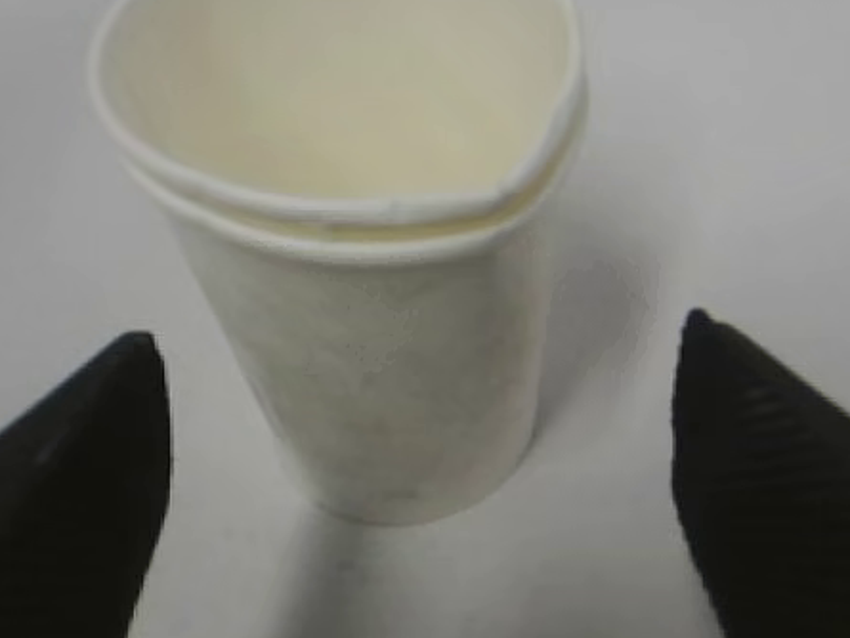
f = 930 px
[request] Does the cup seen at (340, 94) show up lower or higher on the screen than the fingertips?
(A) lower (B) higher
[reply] B
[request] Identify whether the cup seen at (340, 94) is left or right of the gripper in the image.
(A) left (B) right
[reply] A
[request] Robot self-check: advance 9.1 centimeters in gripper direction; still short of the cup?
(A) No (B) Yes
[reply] A
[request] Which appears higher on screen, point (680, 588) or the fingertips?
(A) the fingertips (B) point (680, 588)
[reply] A
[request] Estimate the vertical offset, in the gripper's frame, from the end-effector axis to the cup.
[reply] 1.7 centimeters up
